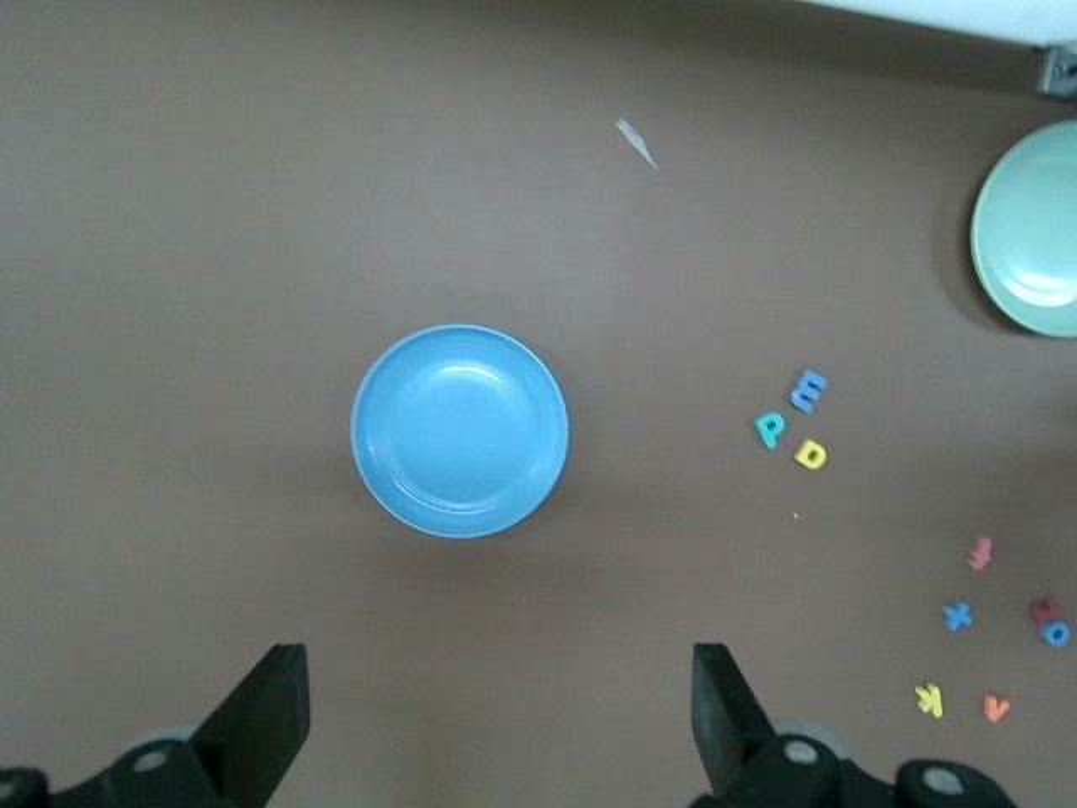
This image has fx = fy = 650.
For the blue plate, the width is 20.0 centimetres.
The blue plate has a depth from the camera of 61.6 centimetres.
